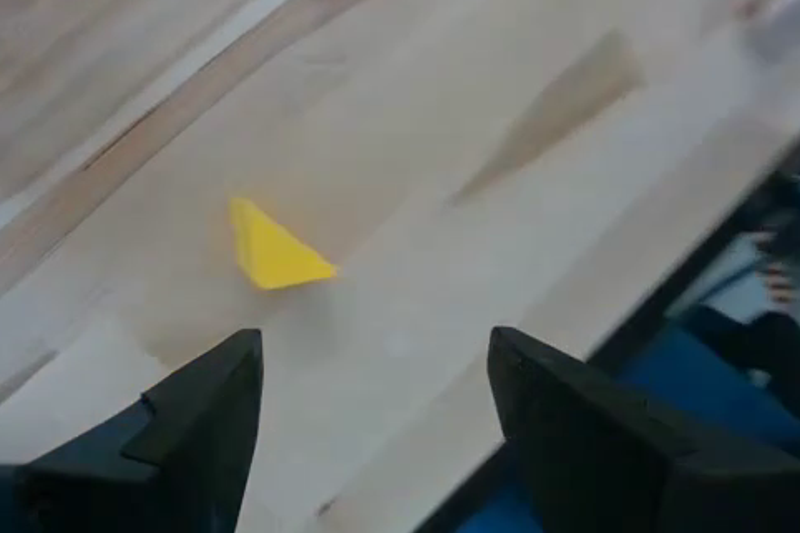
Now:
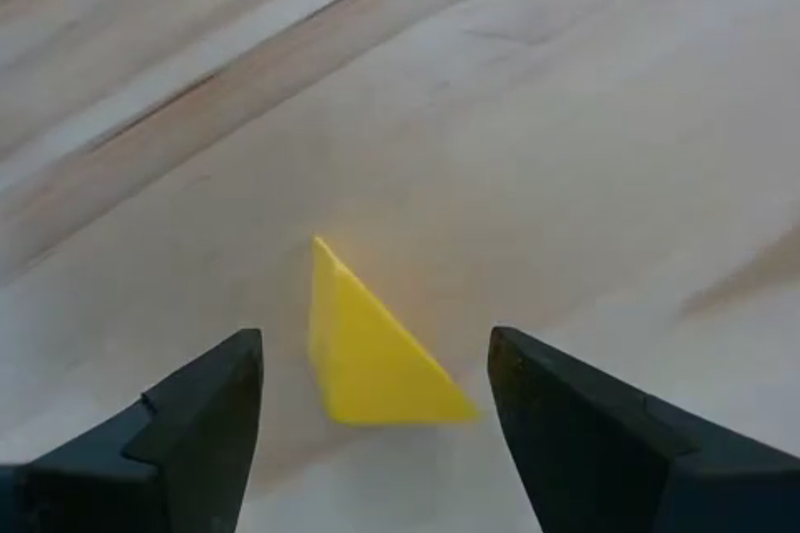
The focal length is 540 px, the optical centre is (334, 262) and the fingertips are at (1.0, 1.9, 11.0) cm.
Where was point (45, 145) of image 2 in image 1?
[55, 170]
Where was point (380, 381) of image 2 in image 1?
[284, 265]
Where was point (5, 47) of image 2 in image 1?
[23, 114]
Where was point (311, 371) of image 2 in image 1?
[241, 272]
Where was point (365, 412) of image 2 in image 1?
[279, 283]
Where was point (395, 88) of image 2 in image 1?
[263, 101]
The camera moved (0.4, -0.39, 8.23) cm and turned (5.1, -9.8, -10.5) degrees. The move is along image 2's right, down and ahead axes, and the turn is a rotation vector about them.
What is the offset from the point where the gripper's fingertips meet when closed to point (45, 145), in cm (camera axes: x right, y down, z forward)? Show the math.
Match in image 1: (55, 170)
Lens distortion: small
With the camera's turn undone = (55, 170) rotated by (-5.1, 9.8, 10.5) degrees = (181, 186)
Disparity in x = 181 − 45 = 136 px
Pixels from centre = 181 − 334 = -153 px
Depth = (focal length × move right − pixels from centre × move ahead) ÷ disparity = (540 × 0.4 − (-153) × 8.23) ÷ 136 = (216 − (-1259.19)) ÷ 136 = 1475.19 ÷ 136 = 10.8 cm
Right of the camera = (x − centre x) × depth ÷ focal length = (45 − 334) × 10.8 ÷ 540 = -5.8 cm
Down from the camera = (y − centre y) × depth ÷ focal length = (145 − 262) × 10.8 ÷ 540 = -2.3 cm
From the fingertips = (right, down, depth) − fingertips = (-5.8, -2.3, 10.8) − (1.0, 1.9, 11.0) = (-6.8, -4.2, -0.2) cm
Would the fingertips close on that exact spot? no
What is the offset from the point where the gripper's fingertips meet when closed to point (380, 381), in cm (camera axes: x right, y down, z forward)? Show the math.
Match in image 1: (284, 265)
Lens distortion: small
With the camera's turn undone = (284, 265) rotated by (-5.1, 9.8, 10.5) degrees = (372, 312)
Disparity in y = 312 − 381 = -69 px
Pixels from centre = 312 − 262 = 50 px
Depth = (focal length × move down − pixels from centre × move ahead) ÷ disparity = (540 × (-0.39) − 50 × 8.23) ÷ (-69) = (-210.6 − 411.5) ÷ (-69) = -622.1 ÷ (-69) = 9.0 cm
Right of the camera = (x − centre x) × depth ÷ focal length = (380 − 334) × 9.0 ÷ 540 = 0.8 cm
Down from the camera = (y − centre y) × depth ÷ focal length = (381 − 262) × 9.0 ÷ 540 = 2.0 cm
From the fingertips = (right, down, depth) − fingertips = (0.8, 2.0, 9.0) − (1.0, 1.9, 11.0) = (-0.2, 0.1, -2.0) cm
Would the fingertips close on that exact spot? yes
